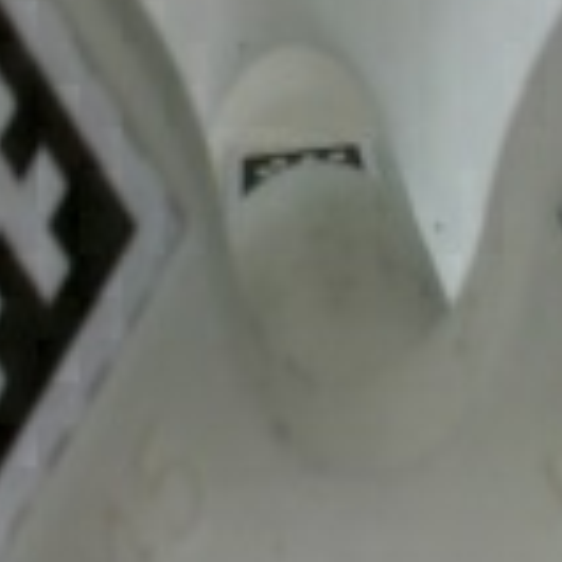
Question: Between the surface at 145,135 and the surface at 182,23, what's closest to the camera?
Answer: The surface at 145,135

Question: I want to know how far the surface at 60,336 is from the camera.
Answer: Approx. 64mm

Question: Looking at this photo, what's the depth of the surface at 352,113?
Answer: Approx. 168mm

